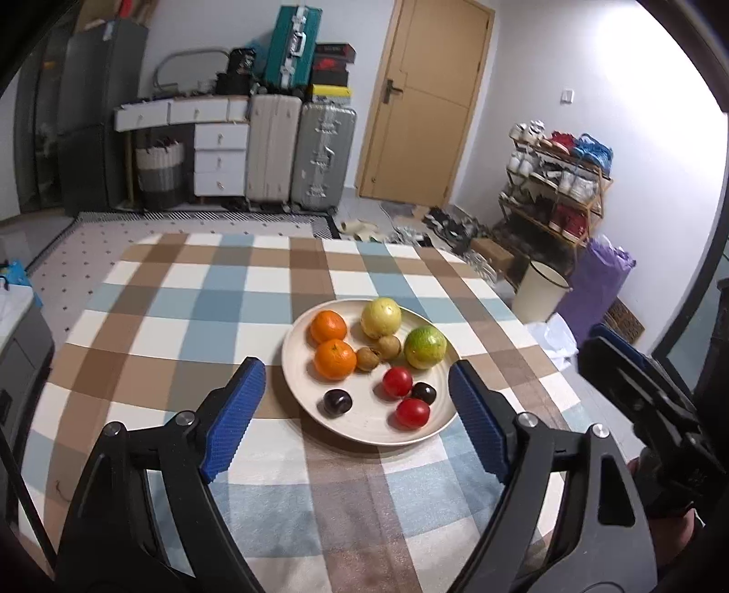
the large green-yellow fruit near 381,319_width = 0.054 m
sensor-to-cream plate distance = 0.271 m
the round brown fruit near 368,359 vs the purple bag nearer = the round brown fruit
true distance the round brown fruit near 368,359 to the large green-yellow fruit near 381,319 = 0.057 m
